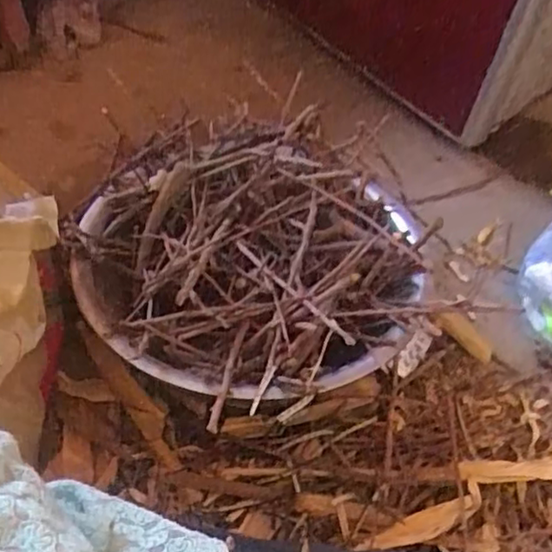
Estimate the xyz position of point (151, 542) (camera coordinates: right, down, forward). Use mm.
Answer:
(-70, 151, 342)

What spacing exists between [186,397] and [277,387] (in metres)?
0.161

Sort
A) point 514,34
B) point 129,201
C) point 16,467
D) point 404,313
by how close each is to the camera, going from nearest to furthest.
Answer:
1. point 16,467
2. point 404,313
3. point 129,201
4. point 514,34

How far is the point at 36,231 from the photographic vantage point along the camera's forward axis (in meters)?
0.538

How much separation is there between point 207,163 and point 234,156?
31 millimetres

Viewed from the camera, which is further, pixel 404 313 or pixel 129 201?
pixel 129 201

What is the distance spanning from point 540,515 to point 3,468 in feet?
2.073

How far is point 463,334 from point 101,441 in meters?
0.452

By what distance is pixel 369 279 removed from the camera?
0.747m

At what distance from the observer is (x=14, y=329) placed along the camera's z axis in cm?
56.5

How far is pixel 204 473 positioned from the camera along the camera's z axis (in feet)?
2.340

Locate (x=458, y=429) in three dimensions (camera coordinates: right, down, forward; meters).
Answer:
(0.211, 0.184, 0.773)

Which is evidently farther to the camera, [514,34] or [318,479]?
[514,34]

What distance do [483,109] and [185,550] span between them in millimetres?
779

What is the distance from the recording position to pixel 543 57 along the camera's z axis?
95.4cm

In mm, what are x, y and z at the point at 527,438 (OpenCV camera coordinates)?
(294, 198, 789)

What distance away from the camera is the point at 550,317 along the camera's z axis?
2.778 feet

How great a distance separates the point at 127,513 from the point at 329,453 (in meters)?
0.388

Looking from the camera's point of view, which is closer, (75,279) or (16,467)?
(16,467)

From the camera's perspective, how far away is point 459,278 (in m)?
0.896

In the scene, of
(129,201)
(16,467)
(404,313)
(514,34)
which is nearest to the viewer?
(16,467)

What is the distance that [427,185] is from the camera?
96.2 centimetres

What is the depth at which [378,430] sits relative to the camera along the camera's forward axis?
74.6 centimetres
